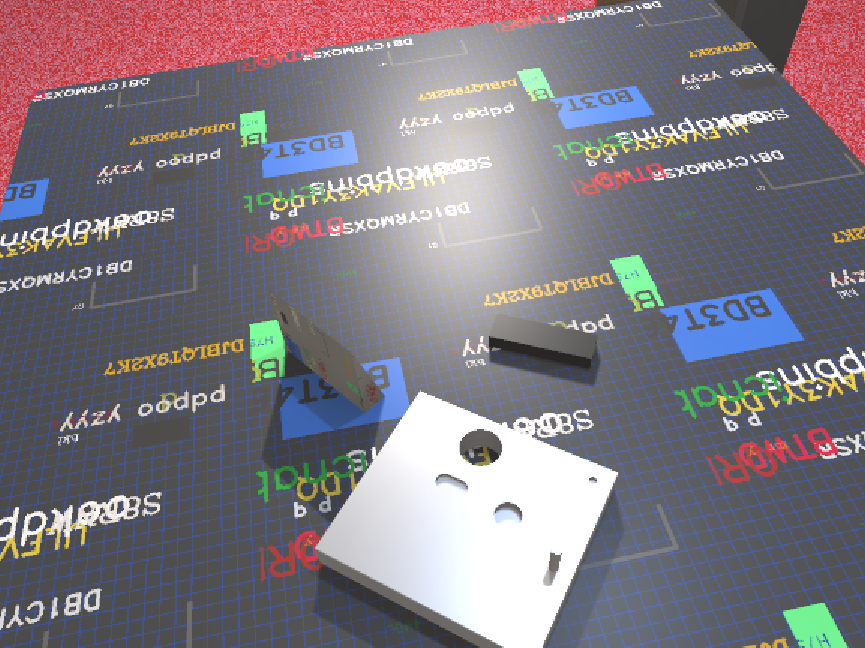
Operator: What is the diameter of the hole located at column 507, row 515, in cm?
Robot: 1.8
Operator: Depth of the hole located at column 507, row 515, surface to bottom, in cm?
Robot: 0.6
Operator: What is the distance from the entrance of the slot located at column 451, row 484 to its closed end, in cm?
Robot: 0.3
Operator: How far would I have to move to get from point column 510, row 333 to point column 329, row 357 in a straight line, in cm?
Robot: 13.9
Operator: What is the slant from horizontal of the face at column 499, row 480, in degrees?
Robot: 0
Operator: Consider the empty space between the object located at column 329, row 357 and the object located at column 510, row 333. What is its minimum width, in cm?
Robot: 9.0
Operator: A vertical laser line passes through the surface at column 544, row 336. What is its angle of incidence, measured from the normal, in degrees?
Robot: 0
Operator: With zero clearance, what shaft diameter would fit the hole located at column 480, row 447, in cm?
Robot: 2.8
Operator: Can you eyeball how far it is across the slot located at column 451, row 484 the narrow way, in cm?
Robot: 1.1
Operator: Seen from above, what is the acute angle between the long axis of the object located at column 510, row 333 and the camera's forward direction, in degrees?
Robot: 68
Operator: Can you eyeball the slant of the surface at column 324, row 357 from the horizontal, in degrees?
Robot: 90
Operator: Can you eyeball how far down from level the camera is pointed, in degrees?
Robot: 49
